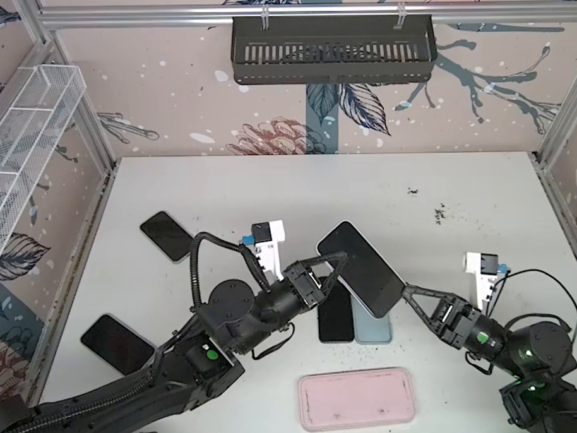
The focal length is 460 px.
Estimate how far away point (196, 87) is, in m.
1.13
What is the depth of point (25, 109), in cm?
90.9
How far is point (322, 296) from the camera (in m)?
0.65
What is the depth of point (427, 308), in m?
0.71
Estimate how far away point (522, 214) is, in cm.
112.6
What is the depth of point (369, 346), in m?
0.91
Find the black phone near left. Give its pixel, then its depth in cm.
(113, 334), 92.4 cm
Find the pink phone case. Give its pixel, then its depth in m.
(374, 397), 0.808 m
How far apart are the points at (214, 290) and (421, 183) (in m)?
0.77
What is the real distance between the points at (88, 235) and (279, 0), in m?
0.74
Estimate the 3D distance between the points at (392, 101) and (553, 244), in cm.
51.8
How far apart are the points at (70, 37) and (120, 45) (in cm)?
10.6
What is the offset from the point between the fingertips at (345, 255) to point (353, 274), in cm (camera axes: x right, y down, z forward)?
1.3, 3.0, 0.5
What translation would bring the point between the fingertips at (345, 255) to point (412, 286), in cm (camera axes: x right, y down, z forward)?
10.4, 4.8, 0.8
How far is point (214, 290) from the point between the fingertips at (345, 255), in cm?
21.3
